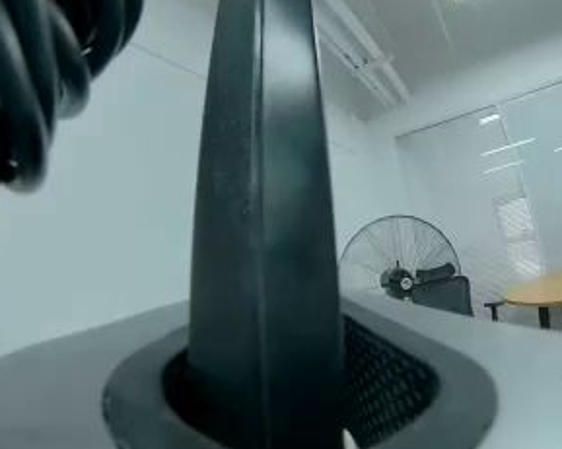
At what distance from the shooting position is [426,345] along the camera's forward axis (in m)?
0.073

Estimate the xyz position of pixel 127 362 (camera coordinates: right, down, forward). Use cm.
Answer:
(-3.6, 3.4, 6.7)

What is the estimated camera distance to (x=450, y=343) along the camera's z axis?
0.072 metres

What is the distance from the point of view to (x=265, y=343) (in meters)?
0.069

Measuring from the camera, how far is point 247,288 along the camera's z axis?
0.233ft

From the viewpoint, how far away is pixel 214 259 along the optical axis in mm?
75

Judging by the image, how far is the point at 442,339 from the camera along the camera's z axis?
7.4cm

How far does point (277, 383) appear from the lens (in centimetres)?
6.9

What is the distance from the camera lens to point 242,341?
7.0 centimetres

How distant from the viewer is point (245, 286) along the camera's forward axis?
2.81 inches

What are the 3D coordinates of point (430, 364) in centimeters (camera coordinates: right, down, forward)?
(3.4, 3.5, 6.6)
